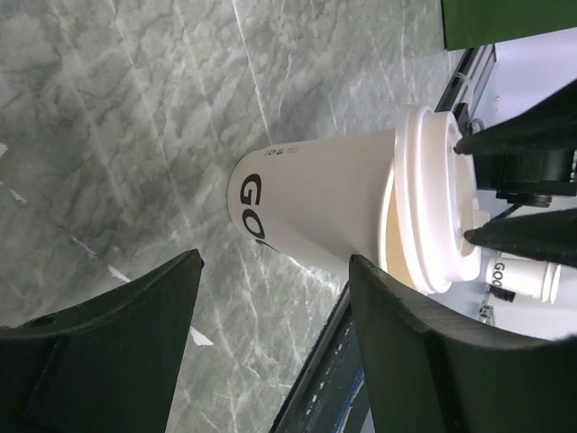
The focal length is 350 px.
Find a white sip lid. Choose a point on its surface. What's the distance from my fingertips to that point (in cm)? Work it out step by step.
Where the fingertips would meet: at (273, 260), depth ≈ 14.9 cm
White sip lid: at (435, 184), depth ≈ 13.1 cm
Forward = object depth - fingertip depth = 13.1 - 14.9 = -1.8 cm
Right of the fingertips ≈ 6.1 cm
Down from the fingertips ≈ -3.0 cm
Distance = √(forward² + right² + down²) = √((-1.8)² + 6.1² + (-3.0)²) = 7.0 cm
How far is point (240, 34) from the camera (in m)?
0.208
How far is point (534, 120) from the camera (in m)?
0.141
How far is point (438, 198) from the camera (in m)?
0.130
